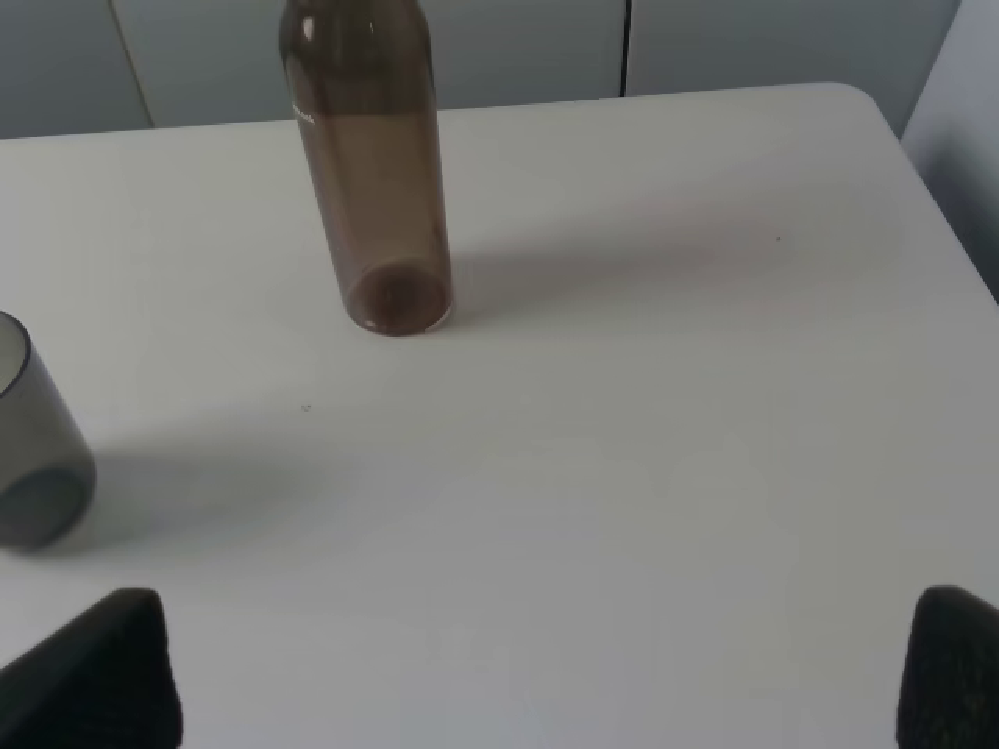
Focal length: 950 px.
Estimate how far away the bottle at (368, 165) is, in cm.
43.8
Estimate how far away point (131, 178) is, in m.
0.61
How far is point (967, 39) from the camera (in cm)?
74.4
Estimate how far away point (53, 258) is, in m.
0.56
